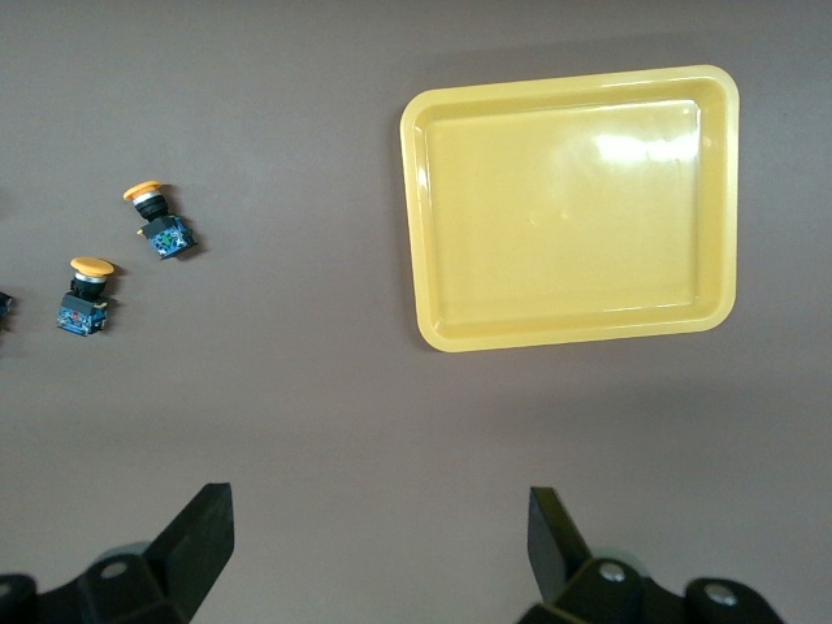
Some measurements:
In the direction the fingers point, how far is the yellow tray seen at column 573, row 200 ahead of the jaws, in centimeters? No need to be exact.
39 centimeters in the pointing direction.
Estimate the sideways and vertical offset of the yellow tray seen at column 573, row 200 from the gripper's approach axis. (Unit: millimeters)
It's 179 millimeters right and 136 millimeters up.
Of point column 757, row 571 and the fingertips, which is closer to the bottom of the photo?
Point column 757, row 571 is closer to the bottom edge than the fingertips.
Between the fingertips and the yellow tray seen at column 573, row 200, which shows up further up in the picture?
In the picture, the yellow tray seen at column 573, row 200 appears further up.
